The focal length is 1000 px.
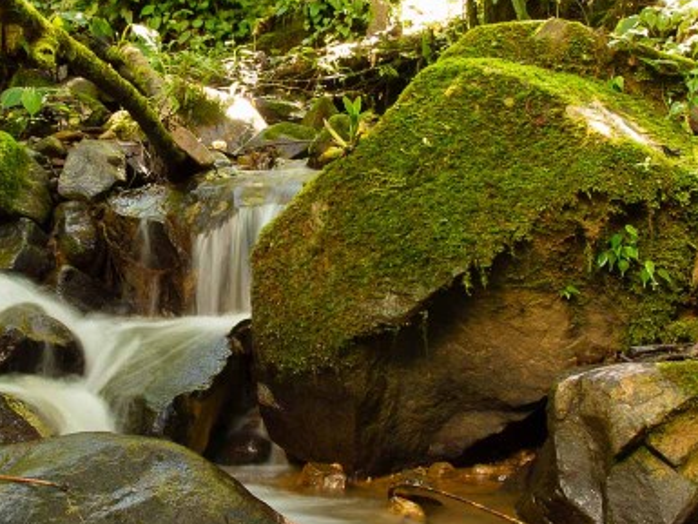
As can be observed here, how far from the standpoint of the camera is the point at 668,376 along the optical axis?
425 centimetres

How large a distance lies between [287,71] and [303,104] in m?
0.92

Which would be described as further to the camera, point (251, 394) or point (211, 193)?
point (211, 193)

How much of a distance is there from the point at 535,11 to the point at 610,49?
6.46ft

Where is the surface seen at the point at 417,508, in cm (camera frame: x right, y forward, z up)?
(32, 484, -119)

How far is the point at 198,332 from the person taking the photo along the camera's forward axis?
653 centimetres

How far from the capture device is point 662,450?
415 centimetres

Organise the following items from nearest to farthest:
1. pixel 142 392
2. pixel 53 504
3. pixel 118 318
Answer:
pixel 53 504
pixel 142 392
pixel 118 318

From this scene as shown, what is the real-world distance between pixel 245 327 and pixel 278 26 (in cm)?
710

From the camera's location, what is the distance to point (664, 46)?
725 cm

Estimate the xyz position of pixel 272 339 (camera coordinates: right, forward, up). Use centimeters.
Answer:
(-41, 527, -41)

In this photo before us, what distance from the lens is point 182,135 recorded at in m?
8.23

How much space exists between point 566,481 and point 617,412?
1.26 ft

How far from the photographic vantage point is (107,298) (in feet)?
24.1

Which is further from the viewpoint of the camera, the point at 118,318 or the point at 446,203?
the point at 118,318

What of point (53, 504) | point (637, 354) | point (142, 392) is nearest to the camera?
point (53, 504)

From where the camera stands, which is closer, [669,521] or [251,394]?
[669,521]

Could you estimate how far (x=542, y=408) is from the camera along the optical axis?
5.09 m

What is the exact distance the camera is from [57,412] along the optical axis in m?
5.65

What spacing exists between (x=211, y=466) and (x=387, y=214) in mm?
1555

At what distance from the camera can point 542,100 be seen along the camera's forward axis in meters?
5.10

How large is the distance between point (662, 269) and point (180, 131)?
15.1 ft

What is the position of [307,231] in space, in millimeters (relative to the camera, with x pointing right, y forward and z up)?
(-227, 5286, 160)
